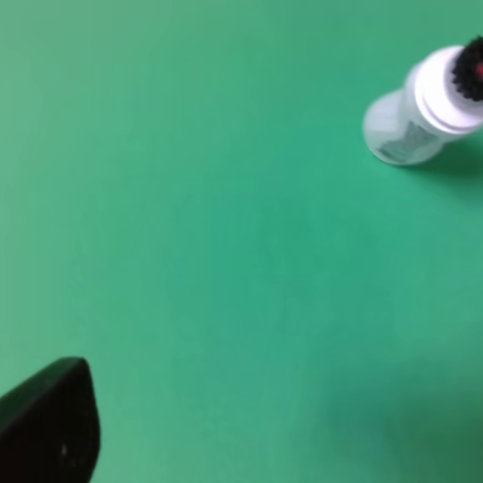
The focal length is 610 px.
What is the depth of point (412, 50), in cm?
40.8
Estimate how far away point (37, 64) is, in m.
0.375
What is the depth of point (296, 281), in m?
0.395
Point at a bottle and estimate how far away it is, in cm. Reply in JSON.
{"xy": [447, 100], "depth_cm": 28.2}
